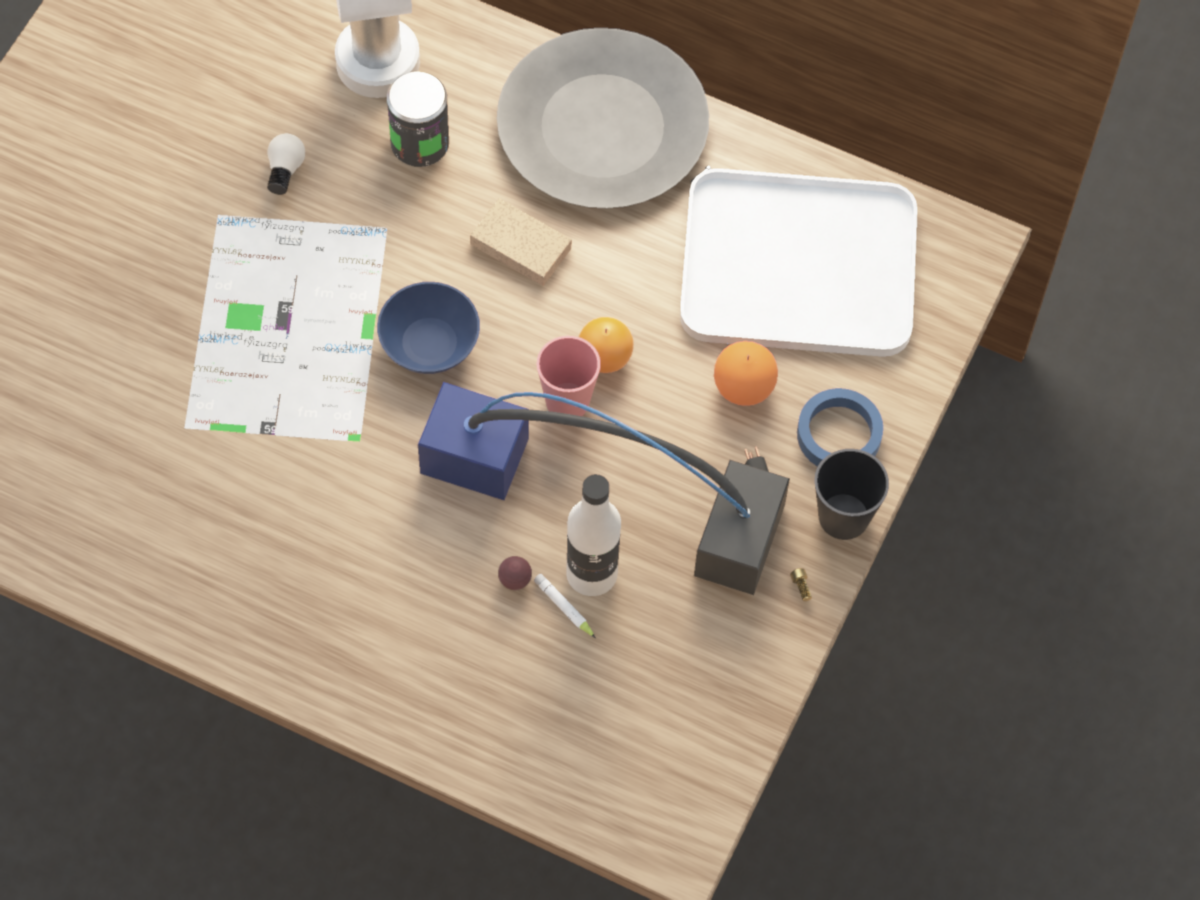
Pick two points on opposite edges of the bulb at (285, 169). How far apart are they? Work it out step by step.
True size ≈ 7.4 cm
Edge pixels: (285, 193), (286, 134)
Apparent size = √((286 − 285)² + (193 − 134)²) = 59 px
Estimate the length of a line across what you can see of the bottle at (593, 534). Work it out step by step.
True size ≈ 5.8 cm
Edge pixels: (567, 534), (619, 535)
Apparent size = √((619 − 567)² + (535 − 534)²) = 52 px
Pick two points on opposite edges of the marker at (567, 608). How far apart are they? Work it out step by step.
True size ≈ 10.0 cm
Edge pixels: (536, 576), (595, 637)
Apparent size = √((595 − 536)² + (637 − 576)²) = 85 px
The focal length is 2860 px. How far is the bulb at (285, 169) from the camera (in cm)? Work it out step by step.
Depth = focal length × true size / apparent size = 2860 × 7.4 / 59 = 358.7 cm
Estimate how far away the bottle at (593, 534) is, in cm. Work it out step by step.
Depth = focal length × true size / apparent size = 2860 × 5.8 / 52 = 319.0 cm
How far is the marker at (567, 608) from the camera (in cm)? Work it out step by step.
Depth = focal length × true size / apparent size = 2860 × 10.0 / 85 = 336.5 cm
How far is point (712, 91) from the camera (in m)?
4.117
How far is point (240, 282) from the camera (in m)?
3.497
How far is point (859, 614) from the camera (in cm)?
416.8
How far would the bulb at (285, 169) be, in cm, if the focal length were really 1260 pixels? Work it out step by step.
Depth = focal length × true size / apparent size = 1260 × 7.4 / 59 = 158.0 cm
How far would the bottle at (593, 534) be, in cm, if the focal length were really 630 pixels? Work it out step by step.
Depth = focal length × true size / apparent size = 630 × 5.8 / 52 = 70.3 cm
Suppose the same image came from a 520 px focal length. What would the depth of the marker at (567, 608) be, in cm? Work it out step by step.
Depth = focal length × true size / apparent size = 520 × 10.0 / 85 = 61.2 cm
